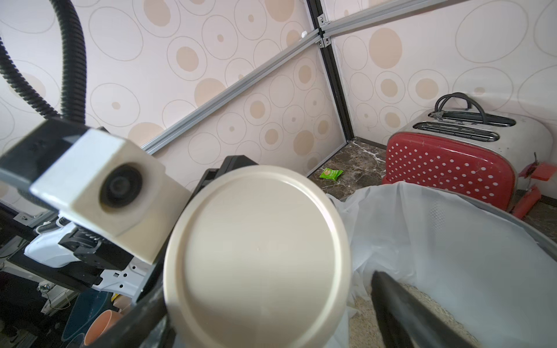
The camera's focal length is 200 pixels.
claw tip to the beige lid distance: 0.02 m
